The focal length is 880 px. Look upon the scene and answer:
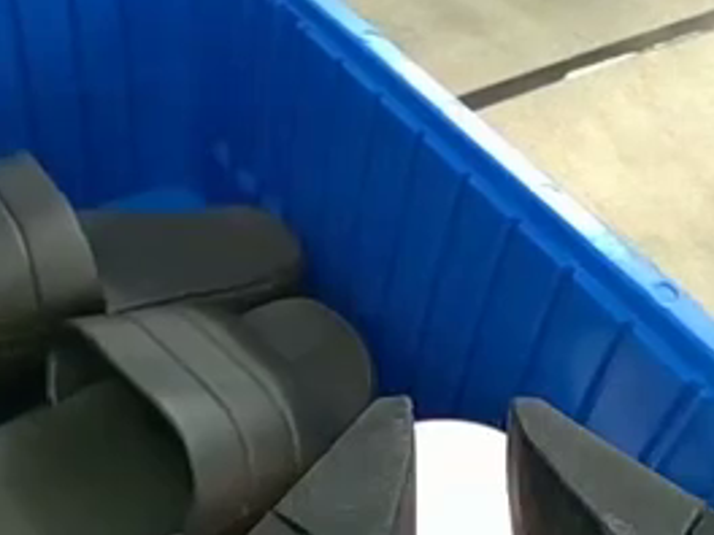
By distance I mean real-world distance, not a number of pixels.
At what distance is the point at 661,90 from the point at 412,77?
2.400m

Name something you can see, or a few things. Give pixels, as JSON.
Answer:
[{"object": "pink slide", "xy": [450, 512]}]

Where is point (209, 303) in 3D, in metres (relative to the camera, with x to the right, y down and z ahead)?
(-0.068, 0.017, 0.415)

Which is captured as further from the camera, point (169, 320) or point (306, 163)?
point (306, 163)

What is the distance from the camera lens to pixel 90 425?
1.159ft

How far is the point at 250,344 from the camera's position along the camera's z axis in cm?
38.4

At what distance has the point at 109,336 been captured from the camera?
0.359 meters

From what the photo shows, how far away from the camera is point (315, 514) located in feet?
0.242

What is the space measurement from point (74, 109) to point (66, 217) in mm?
178

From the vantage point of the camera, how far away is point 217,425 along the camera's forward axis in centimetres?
33.4

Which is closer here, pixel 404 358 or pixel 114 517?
pixel 114 517

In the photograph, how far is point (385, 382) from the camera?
45.5 centimetres

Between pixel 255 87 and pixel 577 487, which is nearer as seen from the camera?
pixel 577 487

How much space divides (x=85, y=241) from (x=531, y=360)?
19.4cm

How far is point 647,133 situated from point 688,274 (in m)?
0.561

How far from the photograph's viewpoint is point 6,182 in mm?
389

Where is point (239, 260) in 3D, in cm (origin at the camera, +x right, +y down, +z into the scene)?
(-5.8, -0.3, 44.6)

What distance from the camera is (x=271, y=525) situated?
7.2 cm
